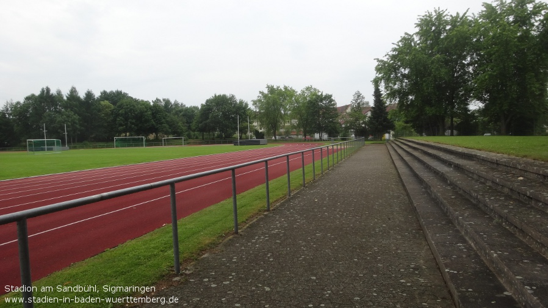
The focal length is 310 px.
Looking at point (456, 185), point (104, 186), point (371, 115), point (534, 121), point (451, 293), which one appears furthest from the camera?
point (371, 115)

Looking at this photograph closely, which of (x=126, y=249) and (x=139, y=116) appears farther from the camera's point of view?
(x=139, y=116)

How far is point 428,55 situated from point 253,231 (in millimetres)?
39875

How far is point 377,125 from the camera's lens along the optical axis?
58031mm

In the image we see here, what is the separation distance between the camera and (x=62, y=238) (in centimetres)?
480

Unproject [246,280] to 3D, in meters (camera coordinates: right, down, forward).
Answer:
(-0.29, 1.32, 3.29)

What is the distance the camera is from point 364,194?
25.5ft

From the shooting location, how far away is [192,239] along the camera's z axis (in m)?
4.69

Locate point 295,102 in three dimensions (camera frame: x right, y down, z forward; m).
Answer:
(5.16, -12.72, 77.19)

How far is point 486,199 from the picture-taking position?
4.49 m

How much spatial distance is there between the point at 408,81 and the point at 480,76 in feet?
30.7

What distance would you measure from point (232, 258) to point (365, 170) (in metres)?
9.70

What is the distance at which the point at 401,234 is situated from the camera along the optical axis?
15.3ft

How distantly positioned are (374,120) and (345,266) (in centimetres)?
5820

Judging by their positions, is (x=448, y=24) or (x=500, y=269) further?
(x=448, y=24)

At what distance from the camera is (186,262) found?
387 cm

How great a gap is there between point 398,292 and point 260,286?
1.31 m

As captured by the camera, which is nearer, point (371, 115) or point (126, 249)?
point (126, 249)

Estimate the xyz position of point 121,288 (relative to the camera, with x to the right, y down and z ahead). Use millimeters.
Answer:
(-1554, 1371, 3199)

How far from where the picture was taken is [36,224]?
3119 mm

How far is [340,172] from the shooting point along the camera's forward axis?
40.2ft

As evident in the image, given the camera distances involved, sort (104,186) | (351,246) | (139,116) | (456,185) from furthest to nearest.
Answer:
(139,116) → (104,186) → (456,185) → (351,246)

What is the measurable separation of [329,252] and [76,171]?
17.5 meters
